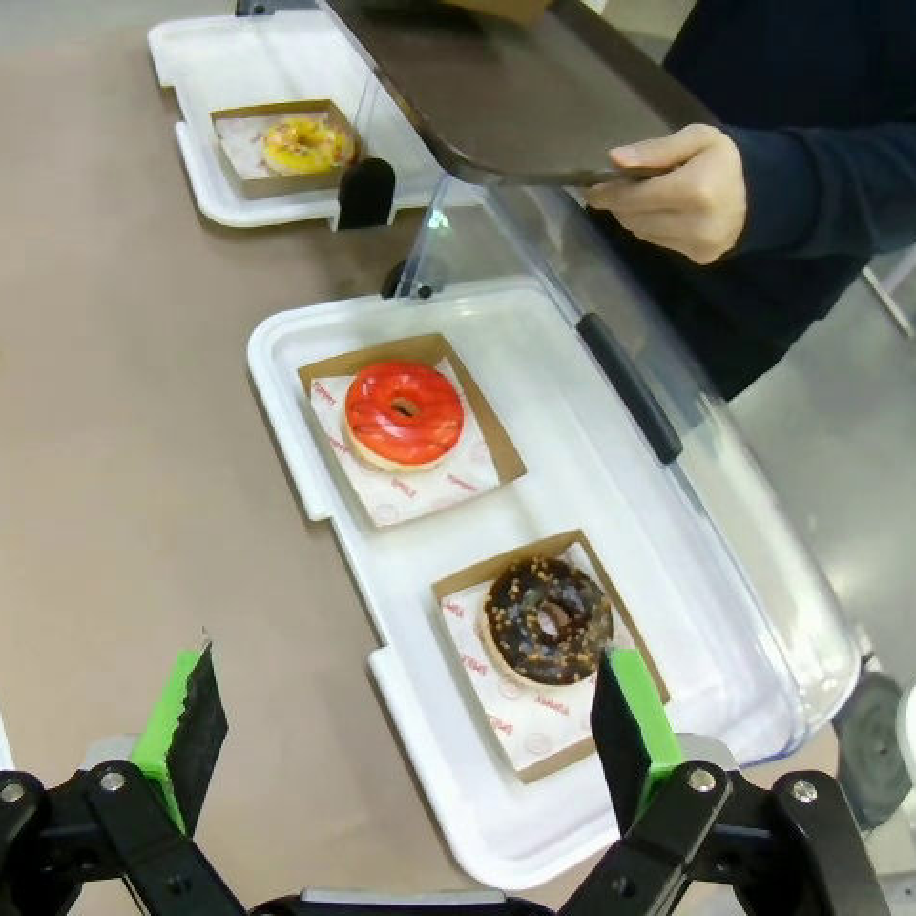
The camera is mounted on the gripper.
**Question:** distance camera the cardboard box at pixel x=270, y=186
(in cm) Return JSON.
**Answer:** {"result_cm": 61.4}

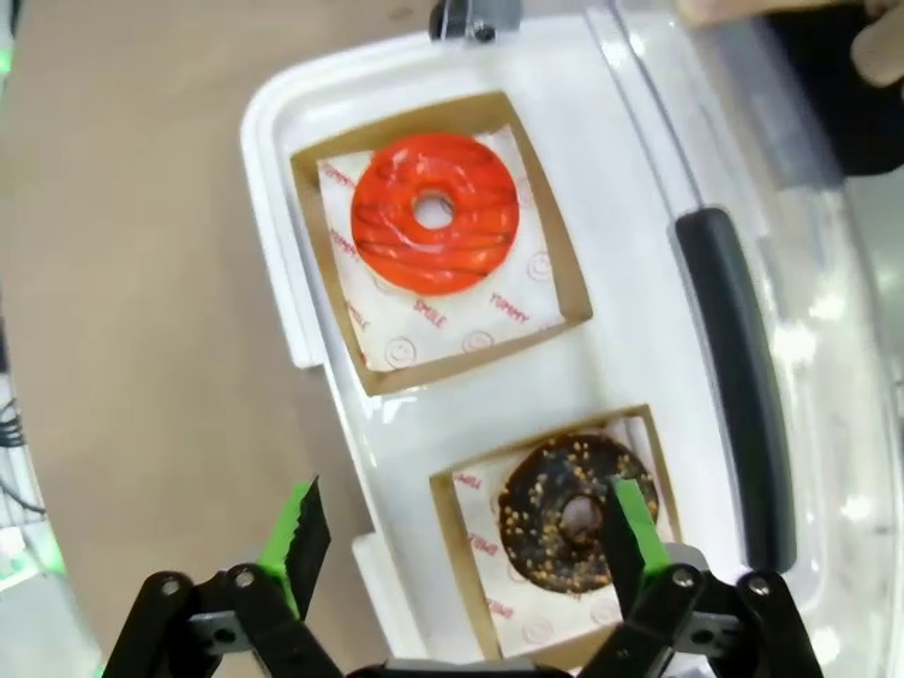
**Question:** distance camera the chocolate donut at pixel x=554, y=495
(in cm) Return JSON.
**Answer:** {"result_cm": 26.1}

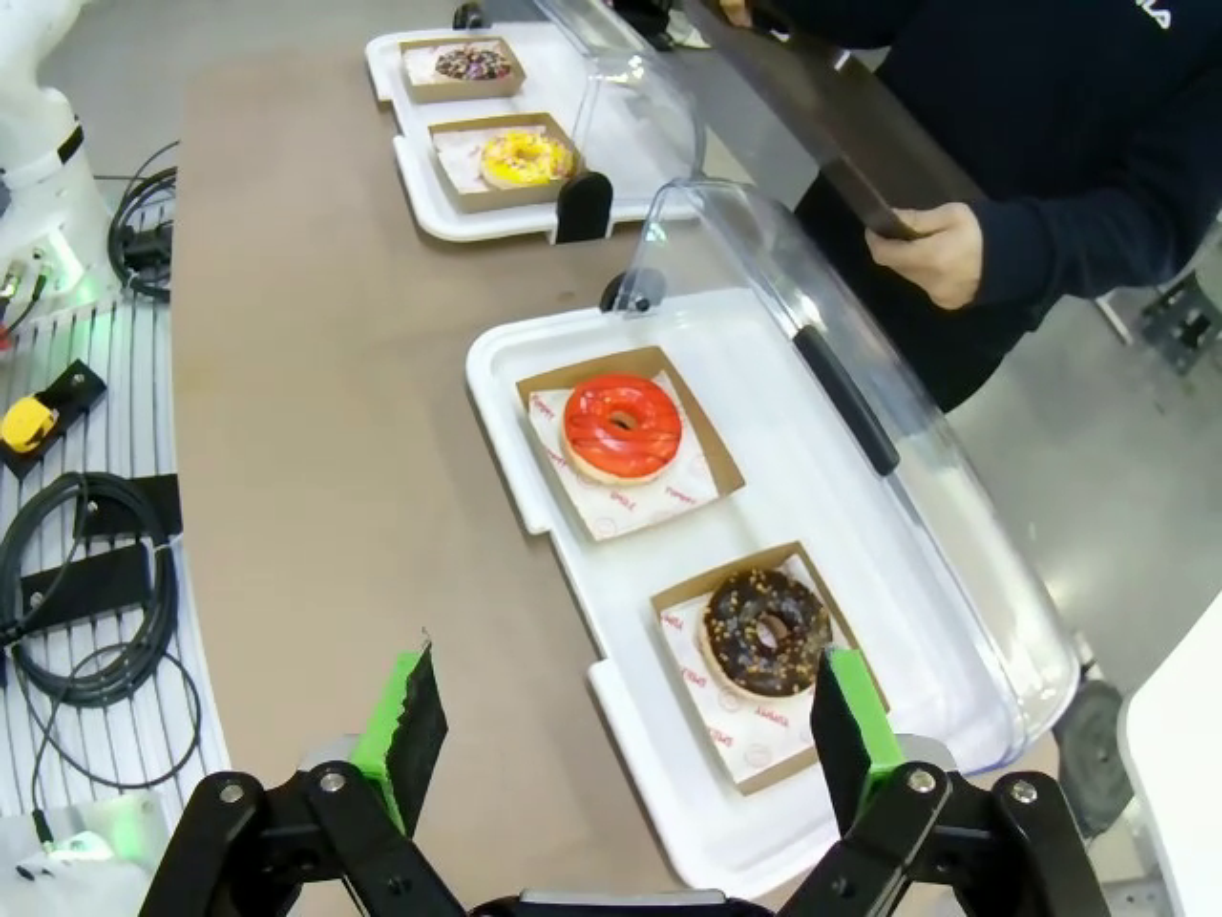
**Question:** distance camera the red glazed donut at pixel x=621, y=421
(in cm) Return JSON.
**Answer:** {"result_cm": 51.2}

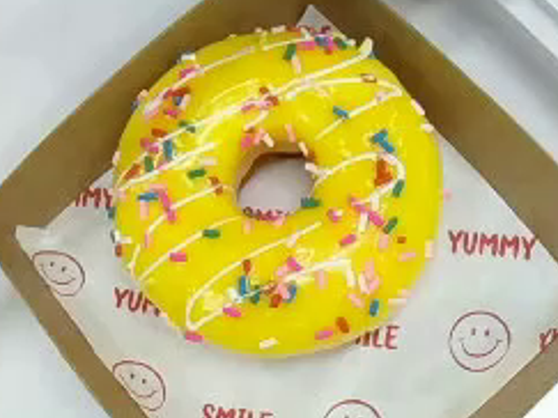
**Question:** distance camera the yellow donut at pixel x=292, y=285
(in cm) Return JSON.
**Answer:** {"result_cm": 21.1}

